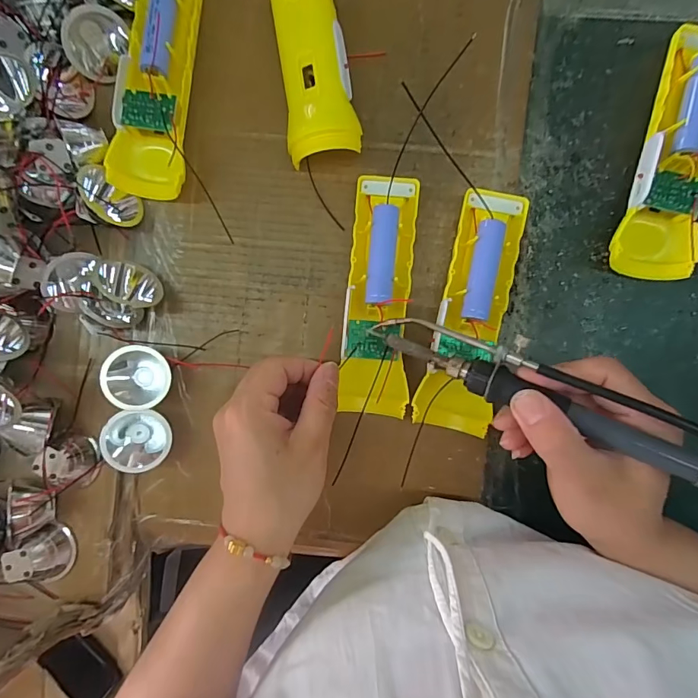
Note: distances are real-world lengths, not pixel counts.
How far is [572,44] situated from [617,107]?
0.05m

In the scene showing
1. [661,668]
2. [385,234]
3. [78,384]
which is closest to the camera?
[661,668]

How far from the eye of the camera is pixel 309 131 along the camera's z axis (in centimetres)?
28.3

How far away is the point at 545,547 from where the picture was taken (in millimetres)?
247

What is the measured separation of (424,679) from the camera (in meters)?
0.18

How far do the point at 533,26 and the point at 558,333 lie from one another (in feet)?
0.66

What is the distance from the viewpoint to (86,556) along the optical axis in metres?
0.30

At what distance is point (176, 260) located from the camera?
0.31 m

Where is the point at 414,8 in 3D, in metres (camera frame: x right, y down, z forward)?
(0.043, -0.224, 0.287)

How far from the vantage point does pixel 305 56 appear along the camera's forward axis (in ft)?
0.89

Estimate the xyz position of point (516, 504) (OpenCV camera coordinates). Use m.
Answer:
(0.124, 0.115, 0.316)

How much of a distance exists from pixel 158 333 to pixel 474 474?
0.833ft

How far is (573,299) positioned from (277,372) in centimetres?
21.4

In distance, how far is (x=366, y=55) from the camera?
292 mm

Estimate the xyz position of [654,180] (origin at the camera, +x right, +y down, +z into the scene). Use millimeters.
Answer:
(186, -103, 266)

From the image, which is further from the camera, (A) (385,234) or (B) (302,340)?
(B) (302,340)

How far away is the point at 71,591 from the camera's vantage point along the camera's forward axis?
0.30m

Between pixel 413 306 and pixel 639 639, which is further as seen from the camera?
pixel 413 306

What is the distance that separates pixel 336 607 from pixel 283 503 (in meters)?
0.07

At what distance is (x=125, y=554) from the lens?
31.1cm

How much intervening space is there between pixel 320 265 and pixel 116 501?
22.7 cm

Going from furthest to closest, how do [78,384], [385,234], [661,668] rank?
1. [78,384]
2. [385,234]
3. [661,668]
